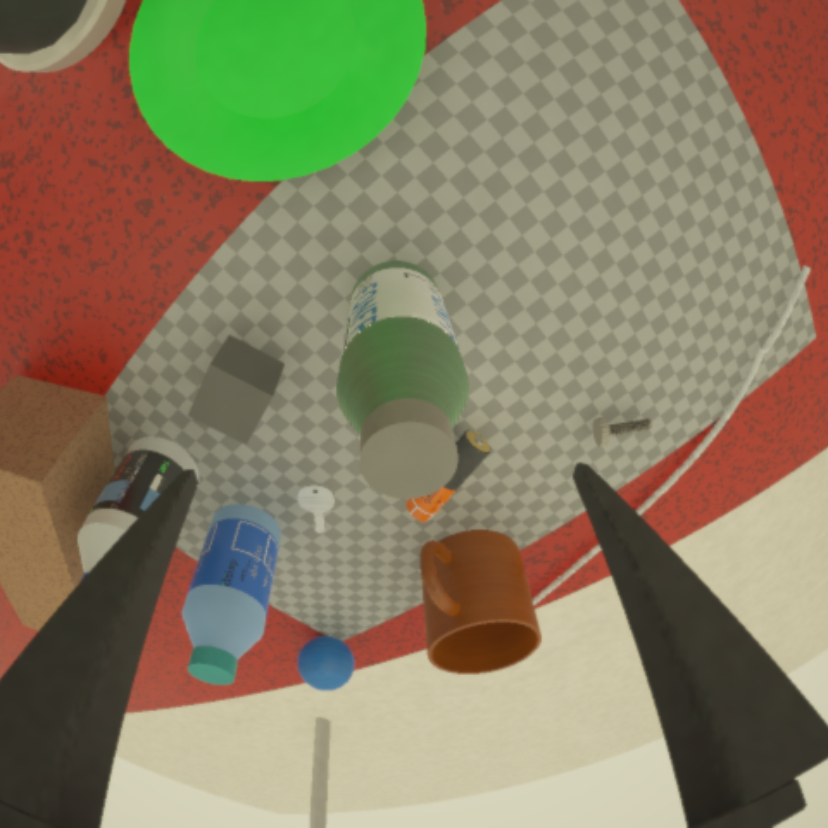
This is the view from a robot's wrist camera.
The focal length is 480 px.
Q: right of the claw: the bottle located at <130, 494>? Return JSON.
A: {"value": false}
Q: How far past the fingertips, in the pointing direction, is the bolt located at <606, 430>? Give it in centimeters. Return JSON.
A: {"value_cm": 14.4}
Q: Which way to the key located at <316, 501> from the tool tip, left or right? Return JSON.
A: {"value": "left"}
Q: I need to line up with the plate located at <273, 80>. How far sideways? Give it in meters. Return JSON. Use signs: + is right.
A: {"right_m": -0.052}
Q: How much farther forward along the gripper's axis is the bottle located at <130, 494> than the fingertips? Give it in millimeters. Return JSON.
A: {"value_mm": 102}
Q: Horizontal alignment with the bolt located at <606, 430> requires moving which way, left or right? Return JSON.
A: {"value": "right"}
